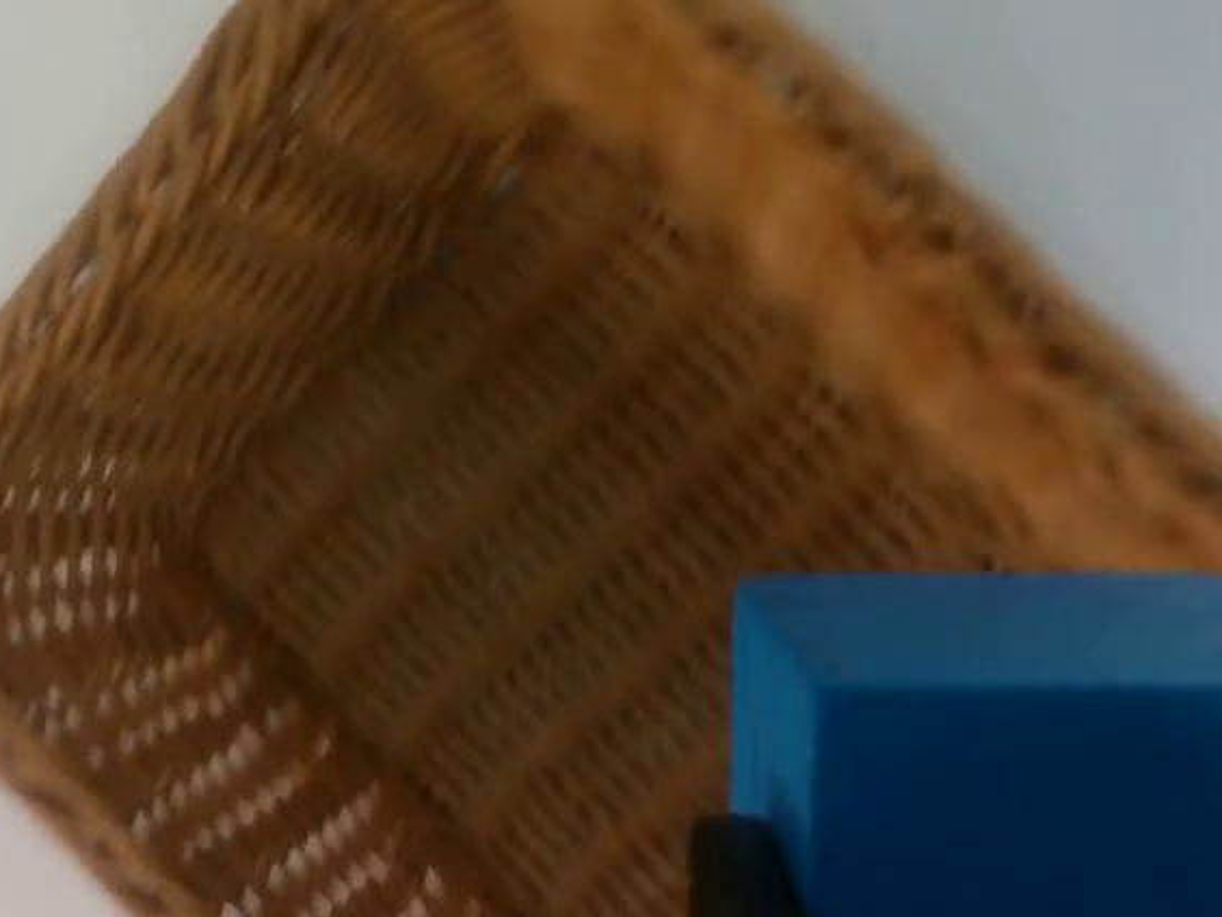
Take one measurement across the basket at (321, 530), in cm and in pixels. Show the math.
True size ≈ 19.4 cm
Edges: (102, 878), (896, 125)
Size in pixels = √((896 − 102)² + (878 − 125)²) = 1094 px
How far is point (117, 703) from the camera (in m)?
0.270
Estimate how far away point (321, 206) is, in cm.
25.3
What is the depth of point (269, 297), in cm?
26.4
